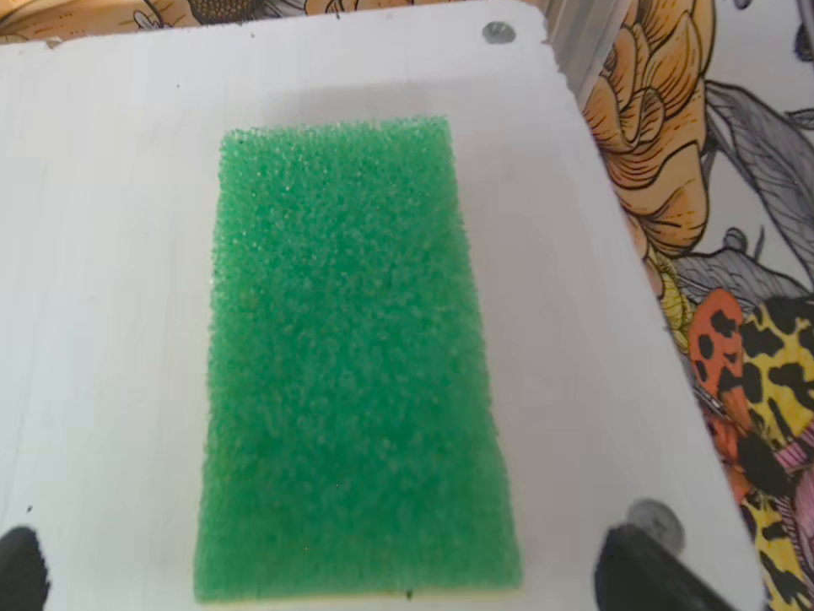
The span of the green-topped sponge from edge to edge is six centimetres.
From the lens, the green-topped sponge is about thirteen centimetres away.
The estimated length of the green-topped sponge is eleven centimetres.
